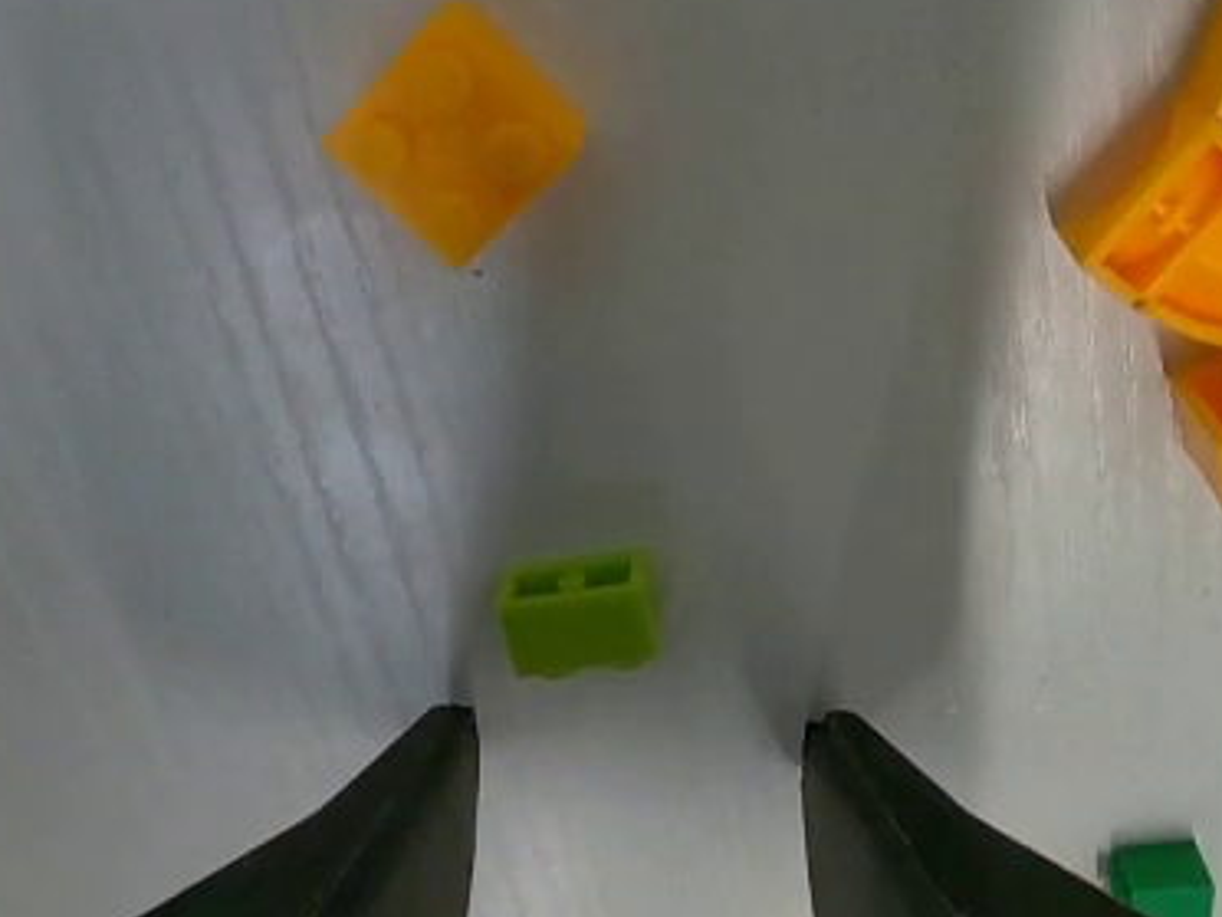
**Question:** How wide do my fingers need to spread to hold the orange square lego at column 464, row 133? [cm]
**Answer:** around 1.7 centimeters

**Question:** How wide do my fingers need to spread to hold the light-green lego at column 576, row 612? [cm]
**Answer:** around 1.2 centimeters

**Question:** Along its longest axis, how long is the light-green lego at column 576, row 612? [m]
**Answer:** around 0.017 meters

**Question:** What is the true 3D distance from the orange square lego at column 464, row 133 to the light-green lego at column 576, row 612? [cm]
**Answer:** around 5.1 centimeters

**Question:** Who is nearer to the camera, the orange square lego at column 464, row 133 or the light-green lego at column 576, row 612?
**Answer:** the orange square lego

